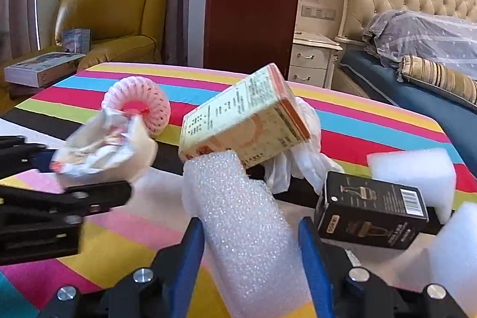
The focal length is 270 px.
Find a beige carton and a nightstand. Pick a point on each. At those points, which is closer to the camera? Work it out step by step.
Beige carton: pixel (253, 119), depth ≈ 19.9 cm
Nightstand: pixel (314, 53), depth ≈ 156.1 cm
Depths: 19.9 < 156.1
Answer: beige carton
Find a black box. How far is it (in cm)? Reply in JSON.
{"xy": [367, 211], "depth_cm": 17.5}
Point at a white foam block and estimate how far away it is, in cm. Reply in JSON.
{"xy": [251, 250], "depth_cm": 11.8}
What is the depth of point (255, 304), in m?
0.110
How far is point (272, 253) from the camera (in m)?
0.118
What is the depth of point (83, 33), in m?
1.210
